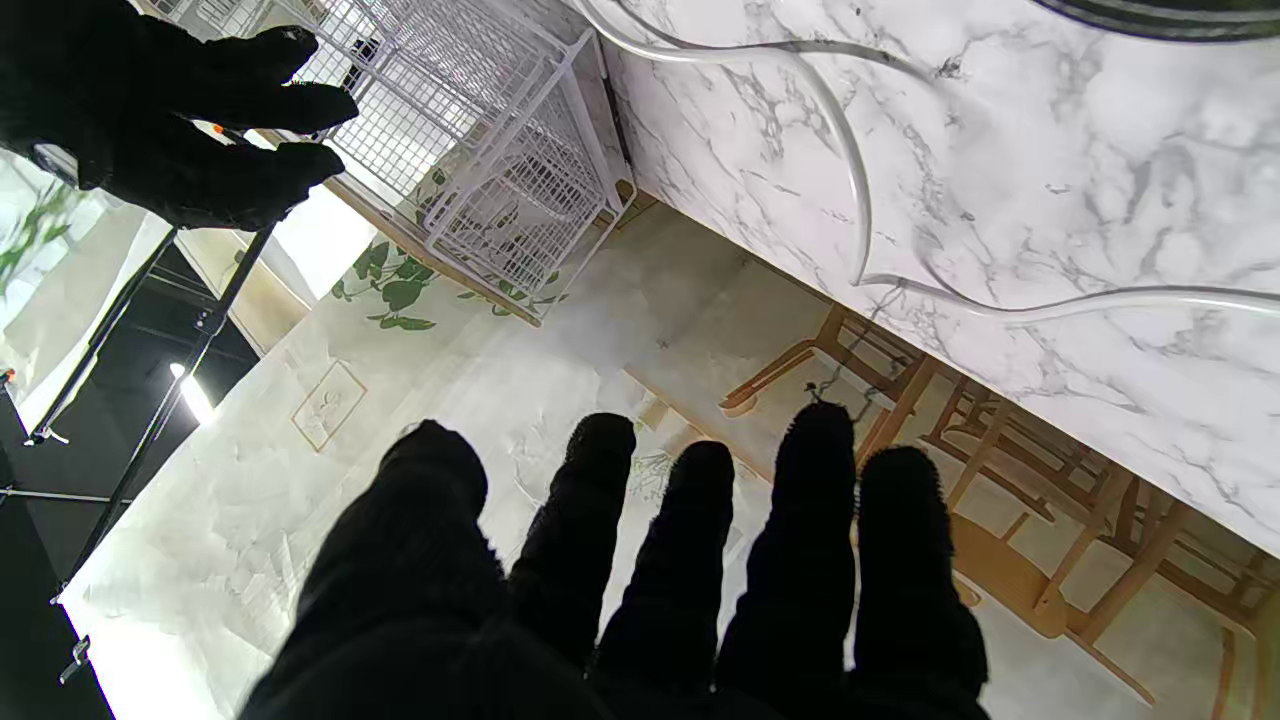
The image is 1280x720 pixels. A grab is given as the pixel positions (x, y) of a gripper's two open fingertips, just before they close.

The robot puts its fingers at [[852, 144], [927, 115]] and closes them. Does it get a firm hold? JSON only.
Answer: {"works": true}

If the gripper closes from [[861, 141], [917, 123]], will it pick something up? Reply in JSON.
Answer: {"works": true}

